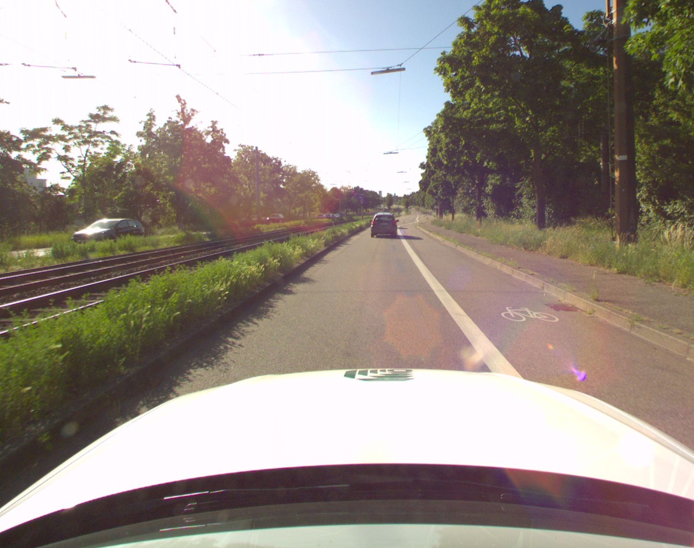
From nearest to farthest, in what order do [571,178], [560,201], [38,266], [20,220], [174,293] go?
[174,293] → [38,266] → [571,178] → [560,201] → [20,220]

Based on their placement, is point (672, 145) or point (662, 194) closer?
point (672, 145)

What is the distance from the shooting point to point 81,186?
42.7m

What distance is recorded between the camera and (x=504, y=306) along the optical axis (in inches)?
270

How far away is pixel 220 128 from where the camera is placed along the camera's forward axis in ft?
122

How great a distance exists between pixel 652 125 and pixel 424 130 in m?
17.9

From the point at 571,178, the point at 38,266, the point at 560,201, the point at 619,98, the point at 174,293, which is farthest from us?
the point at 560,201

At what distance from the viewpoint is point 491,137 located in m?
13.4

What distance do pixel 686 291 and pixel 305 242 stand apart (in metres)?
10.7

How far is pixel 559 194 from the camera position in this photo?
26.1 metres

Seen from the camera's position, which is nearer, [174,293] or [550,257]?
[174,293]

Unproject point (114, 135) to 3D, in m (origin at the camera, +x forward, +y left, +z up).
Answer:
(42.61, 23.66, 14.05)

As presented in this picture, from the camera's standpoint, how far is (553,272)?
9.17 meters

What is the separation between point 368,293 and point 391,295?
517mm

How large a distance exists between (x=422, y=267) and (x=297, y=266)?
3410mm

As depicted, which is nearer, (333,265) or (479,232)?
(333,265)

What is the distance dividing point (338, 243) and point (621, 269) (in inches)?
532

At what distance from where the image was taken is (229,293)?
22.5 feet

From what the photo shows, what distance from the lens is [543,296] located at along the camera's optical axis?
24.7ft

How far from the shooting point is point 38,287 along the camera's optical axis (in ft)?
31.8

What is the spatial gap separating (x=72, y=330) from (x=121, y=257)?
42.1ft

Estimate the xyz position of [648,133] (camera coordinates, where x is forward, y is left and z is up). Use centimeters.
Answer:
(1371, -1081, 488)

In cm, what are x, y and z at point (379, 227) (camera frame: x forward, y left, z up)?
(2530, -204, 282)
